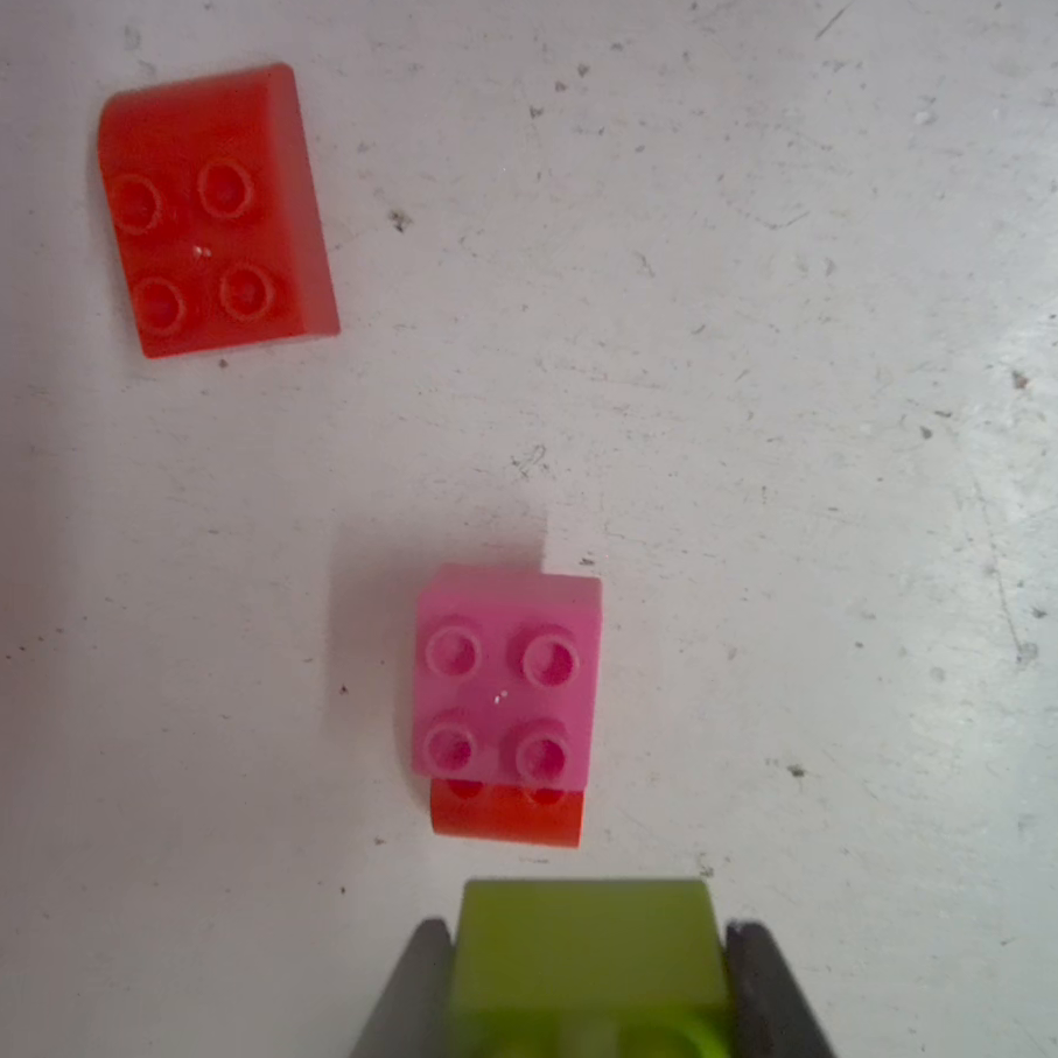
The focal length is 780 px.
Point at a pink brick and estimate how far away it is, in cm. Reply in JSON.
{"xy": [505, 626], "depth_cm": 14.0}
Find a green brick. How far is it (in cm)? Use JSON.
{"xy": [590, 971], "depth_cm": 8.6}
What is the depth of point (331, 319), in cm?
15.5
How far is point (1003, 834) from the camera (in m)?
0.178
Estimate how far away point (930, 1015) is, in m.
0.188
